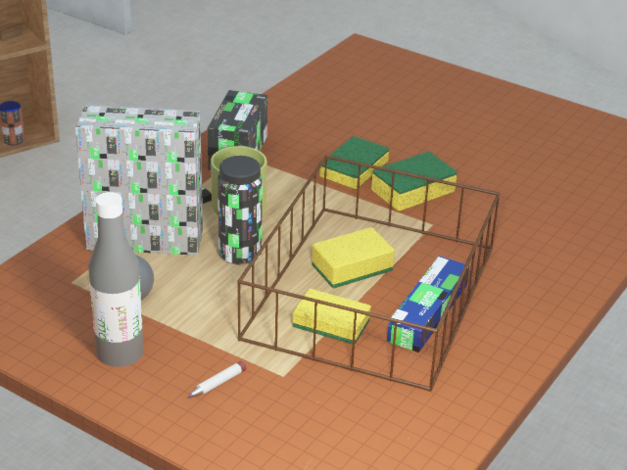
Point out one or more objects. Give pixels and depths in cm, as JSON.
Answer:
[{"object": "jar", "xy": [239, 209], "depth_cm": 167.1}, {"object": "sponge", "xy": [353, 258], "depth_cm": 169.2}]

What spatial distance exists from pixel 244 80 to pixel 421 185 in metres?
2.417

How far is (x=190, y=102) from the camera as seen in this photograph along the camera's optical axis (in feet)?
13.321

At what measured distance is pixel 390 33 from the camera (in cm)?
453.4

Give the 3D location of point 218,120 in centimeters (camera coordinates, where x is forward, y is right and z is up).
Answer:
(190.7, -14.6, 17.6)

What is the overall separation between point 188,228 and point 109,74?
2.588 meters

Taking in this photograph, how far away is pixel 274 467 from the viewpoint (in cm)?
141.4

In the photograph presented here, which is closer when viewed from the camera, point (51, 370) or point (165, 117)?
point (51, 370)

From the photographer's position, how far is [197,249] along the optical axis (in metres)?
1.740

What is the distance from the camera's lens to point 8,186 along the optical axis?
3610 mm

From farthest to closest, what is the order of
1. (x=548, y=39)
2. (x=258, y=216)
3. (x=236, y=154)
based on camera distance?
(x=548, y=39)
(x=236, y=154)
(x=258, y=216)

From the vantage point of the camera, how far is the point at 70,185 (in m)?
3.625

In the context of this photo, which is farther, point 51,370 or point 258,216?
point 258,216

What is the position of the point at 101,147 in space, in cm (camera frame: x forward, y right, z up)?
(165.1, -28.3, 11.7)

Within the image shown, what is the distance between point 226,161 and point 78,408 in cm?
39.9

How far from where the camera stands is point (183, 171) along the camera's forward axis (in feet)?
5.473

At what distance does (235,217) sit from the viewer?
5.512 feet

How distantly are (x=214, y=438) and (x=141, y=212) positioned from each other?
0.392 meters
